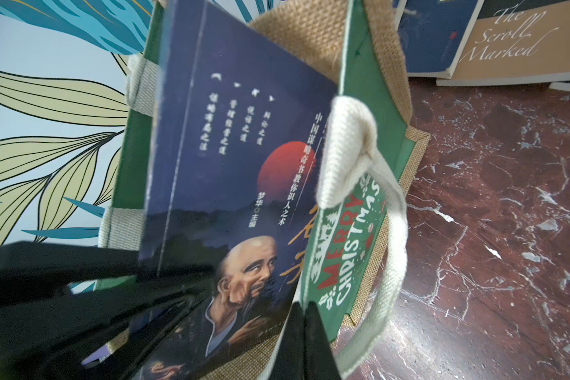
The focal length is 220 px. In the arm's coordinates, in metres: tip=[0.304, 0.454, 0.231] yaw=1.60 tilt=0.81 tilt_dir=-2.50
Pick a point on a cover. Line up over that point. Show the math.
Cover: at (244, 106)
Going straight down, the gripper lands at: (390, 258)
Gap right in the image ~ -0.016 m
Gap up in the image ~ 0.083 m
Image right, in the arm's axes = (cos(yaw), sin(yaw)) = (cos(1.60), sin(1.60)) = (-0.029, 1.000)
Image up, in the arm's axes = (-sin(yaw), cos(yaw)) = (-1.000, -0.029)
Move = gap right * image right + gap up * image up = -0.016 * (-0.029, 1.000) + 0.083 * (-1.000, -0.029) = (-0.083, -0.018) m
Target = tip + move = (0.304, 0.454) + (-0.083, -0.018) = (0.221, 0.436) m
Distance to move = sqrt((-0.083)**2 + (-0.018)**2) = 0.085 m
Already lined up (within 0.02 m)? 0.085 >= 0.02, so no
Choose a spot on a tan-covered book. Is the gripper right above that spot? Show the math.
Tan-covered book: at (533, 40)
Going straight down, the gripper lands at: (390, 258)
Gap right in the image ~ 0.147 m
Gap up in the image ~ 0.202 m
Image right, in the arm's axes = (cos(yaw), sin(yaw)) = (cos(1.60), sin(1.60)) = (-0.029, 1.000)
Image up, in the arm's axes = (-sin(yaw), cos(yaw)) = (-1.000, -0.029)
Move = gap right * image right + gap up * image up = 0.147 * (-0.029, 1.000) + 0.202 * (-1.000, -0.029) = (-0.206, 0.141) m
Target = tip + move = (0.304, 0.454) + (-0.206, 0.141) = (0.098, 0.595) m
Distance to move = sqrt((-0.206)**2 + 0.141**2) = 0.250 m
Lined up (within 0.02 m)? 0.250 >= 0.02, so no
